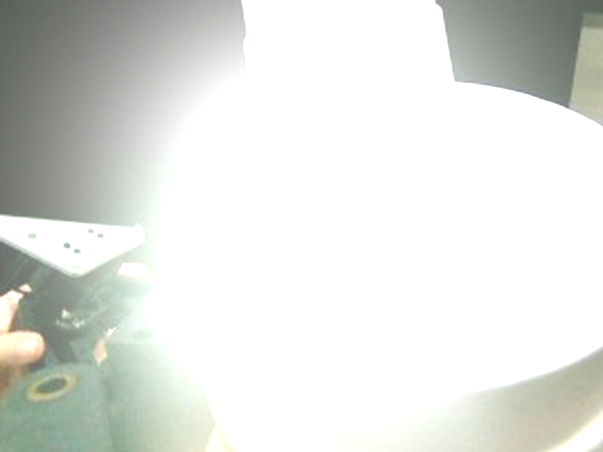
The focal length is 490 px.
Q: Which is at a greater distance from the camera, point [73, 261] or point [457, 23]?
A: point [457, 23]
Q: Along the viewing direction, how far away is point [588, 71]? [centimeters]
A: roughly 159.2 centimetres
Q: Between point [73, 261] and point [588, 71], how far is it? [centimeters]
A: roughly 179.2 centimetres
